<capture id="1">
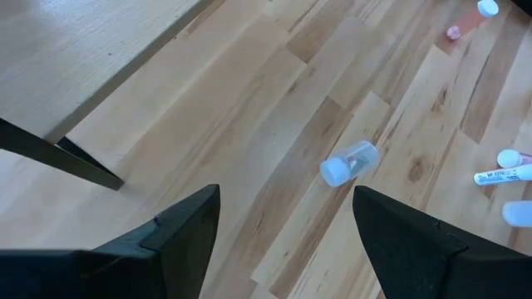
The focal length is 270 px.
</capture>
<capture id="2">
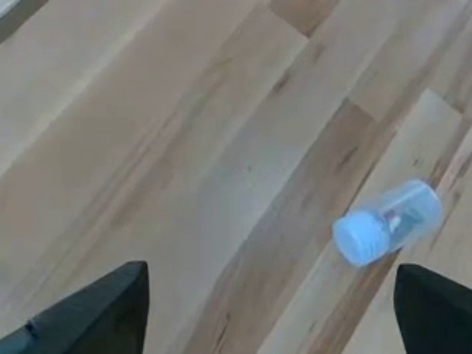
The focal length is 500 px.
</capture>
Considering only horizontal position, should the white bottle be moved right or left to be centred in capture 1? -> left
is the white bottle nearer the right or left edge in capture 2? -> right
